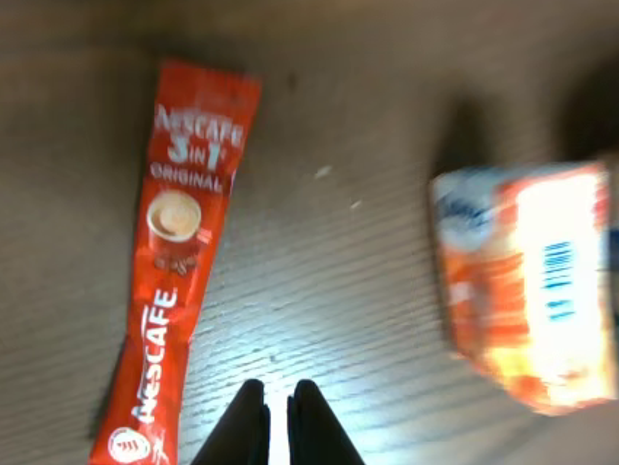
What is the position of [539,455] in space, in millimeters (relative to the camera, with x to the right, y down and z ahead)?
(100, 97, 211)

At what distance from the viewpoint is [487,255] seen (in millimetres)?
151

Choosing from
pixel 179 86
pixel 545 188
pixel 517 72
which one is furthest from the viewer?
pixel 517 72

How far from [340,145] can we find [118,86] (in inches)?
3.21

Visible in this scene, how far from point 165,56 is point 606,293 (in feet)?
0.584

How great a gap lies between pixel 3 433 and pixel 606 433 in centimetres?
25.1

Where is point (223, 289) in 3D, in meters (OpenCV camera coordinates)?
(-0.033, 0.021, 0.176)

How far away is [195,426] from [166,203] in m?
0.088

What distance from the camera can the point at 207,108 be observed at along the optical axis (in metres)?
0.164

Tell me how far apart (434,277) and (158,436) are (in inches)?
4.81

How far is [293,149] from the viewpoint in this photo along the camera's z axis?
0.175m

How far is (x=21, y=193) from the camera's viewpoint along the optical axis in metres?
0.159

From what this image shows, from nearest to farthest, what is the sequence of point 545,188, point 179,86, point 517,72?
1. point 545,188
2. point 179,86
3. point 517,72

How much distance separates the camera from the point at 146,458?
0.170m

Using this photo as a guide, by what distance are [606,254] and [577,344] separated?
0.044 m

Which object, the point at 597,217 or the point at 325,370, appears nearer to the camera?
the point at 597,217

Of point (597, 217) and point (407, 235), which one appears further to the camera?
point (407, 235)

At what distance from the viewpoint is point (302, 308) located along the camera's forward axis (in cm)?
18.3

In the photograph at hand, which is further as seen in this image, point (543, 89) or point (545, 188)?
point (543, 89)

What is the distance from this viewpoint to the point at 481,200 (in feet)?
0.496

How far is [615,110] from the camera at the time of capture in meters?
0.196

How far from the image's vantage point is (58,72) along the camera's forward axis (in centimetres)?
15.6

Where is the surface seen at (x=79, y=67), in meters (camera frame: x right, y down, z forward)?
(-0.079, -0.057, 0.157)
